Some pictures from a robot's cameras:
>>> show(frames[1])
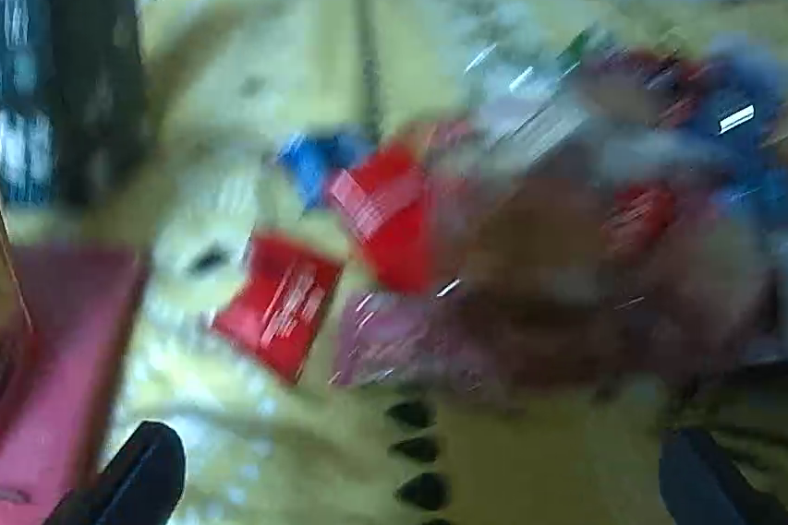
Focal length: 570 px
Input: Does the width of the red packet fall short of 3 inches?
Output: yes
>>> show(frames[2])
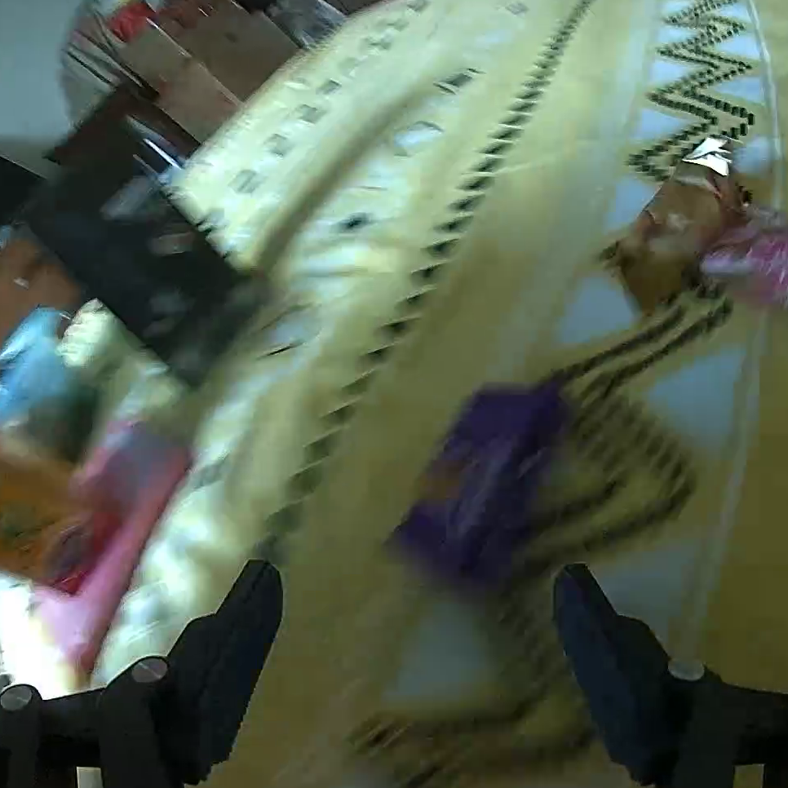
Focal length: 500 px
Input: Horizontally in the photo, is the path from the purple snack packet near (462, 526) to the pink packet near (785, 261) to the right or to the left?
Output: right
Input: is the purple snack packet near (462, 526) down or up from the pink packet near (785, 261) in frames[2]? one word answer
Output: down
